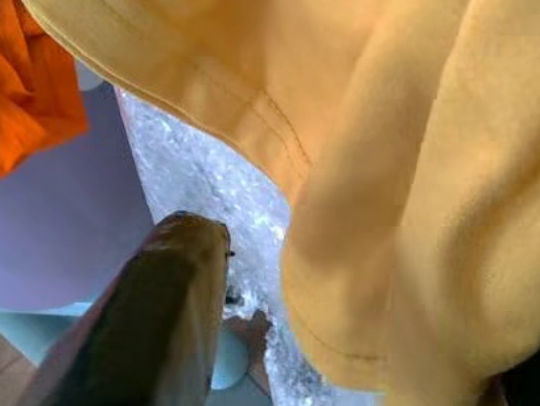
Depth estimate for pixel (242, 123), please.
roughly 5.2 inches
distance from camera to the yellow hem @ (341, 365)?
roughly 4.5 inches
Camera distance of pixel (174, 17)?
roughly 4.2 inches
How much distance separates the camera from pixel (4, 17)?
roughly 13.5 inches
Estimate the distance between the camera and pixel (491, 245).
roughly 2.4 inches
How far is pixel (351, 3) from where the picture was taken?
roughly 3.3 inches
Is the gap between the camera and pixel (452, 300) smaller than 5.3 inches? (Y/N)
Y
